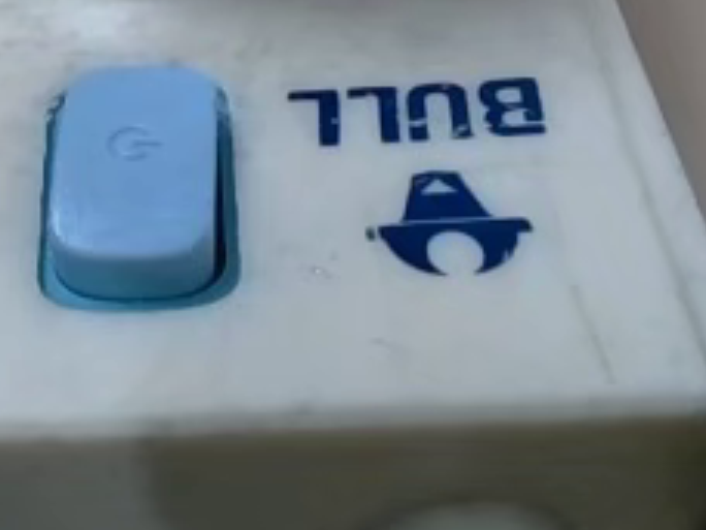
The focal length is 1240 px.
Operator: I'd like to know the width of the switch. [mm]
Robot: 10
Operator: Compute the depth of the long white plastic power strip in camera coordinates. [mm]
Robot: 71
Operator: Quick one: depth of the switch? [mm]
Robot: 79
